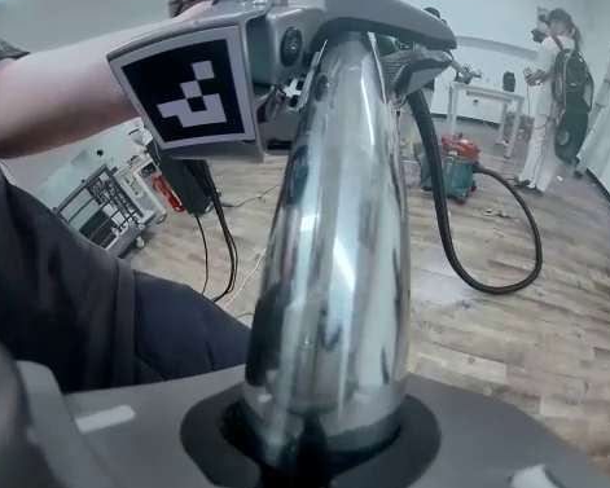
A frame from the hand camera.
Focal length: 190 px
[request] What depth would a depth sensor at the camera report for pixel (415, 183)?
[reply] Maybe 5.2 ft.
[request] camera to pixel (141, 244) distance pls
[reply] It's 6.5 ft away.
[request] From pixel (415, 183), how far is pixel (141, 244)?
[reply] Approximately 9.7 ft.
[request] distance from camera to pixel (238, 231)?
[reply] Estimated at 5.4 ft.
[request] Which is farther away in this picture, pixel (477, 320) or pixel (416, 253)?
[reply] I'd go with pixel (416, 253).
